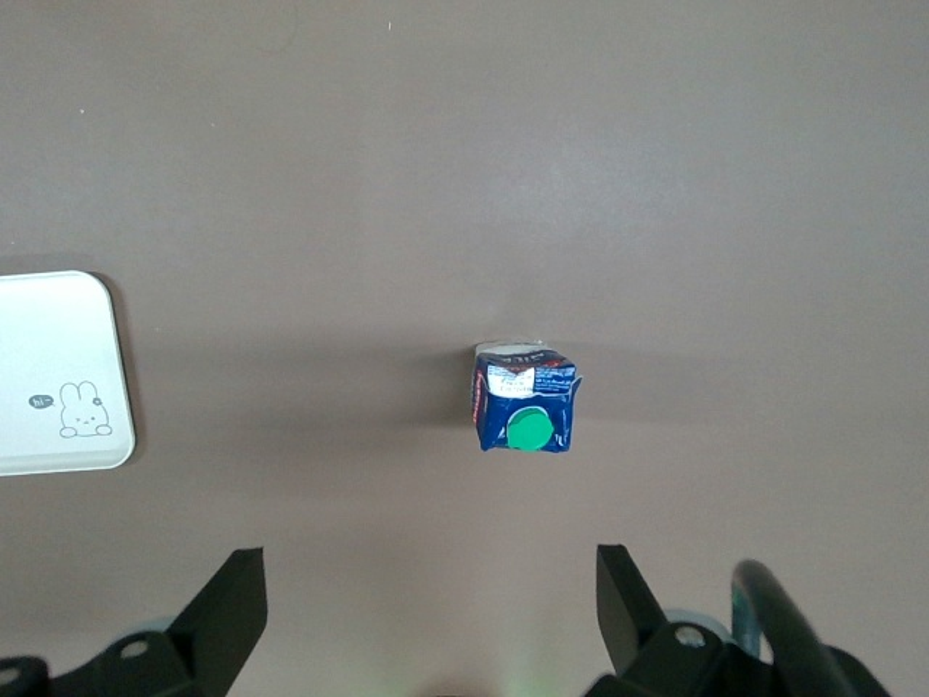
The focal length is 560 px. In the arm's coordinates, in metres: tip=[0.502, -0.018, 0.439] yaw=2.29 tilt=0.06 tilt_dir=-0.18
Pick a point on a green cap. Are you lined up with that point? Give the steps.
Green cap: pixel (530, 429)
Spot straight below the gripper: (473, 344)
Gap right in the image ≈ 0.046 m
Gap up in the image ≈ -0.037 m
Image right, in the arm's axes = (cos(yaw), sin(yaw)) = (cos(2.29), sin(2.29)) = (-0.659, 0.752)
Image up, in the arm's axes = (-sin(yaw), cos(yaw)) = (-0.752, -0.659)
Move = gap right × image right + gap up × image up = 0.046 × (-0.659, 0.752) + (-0.037) × (-0.752, -0.659) = (-0.002, 0.059) m
Target = tip + move = (0.502, -0.018) + (-0.002, 0.059) = (0.500, 0.041) m
Distance to move = √((-0.002)² + 0.059²) = 0.059 m
Lined up (within 0.02 m)? 0.059 ≥ 0.02, so no
